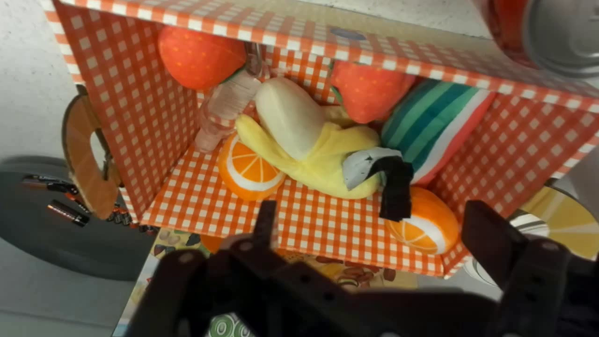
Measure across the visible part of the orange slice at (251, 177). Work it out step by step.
Physical size: about 5.3 cm
Endpoints: (220, 151), (272, 194)
Size in the image = sqrt((272 - 220)^2 + (194 - 151)^2) = 67 px
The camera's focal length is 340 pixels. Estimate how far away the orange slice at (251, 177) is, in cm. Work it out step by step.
Distance from the camera = focal length * physical size / size in the image = 340 * 5.3 / 67 = 26.9 cm
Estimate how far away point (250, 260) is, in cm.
10.8
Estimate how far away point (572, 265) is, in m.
0.112
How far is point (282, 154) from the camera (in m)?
0.247
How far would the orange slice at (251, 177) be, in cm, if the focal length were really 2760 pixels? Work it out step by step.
Distance from the camera = focal length * physical size / size in the image = 2760 * 5.3 / 67 = 218.3 cm
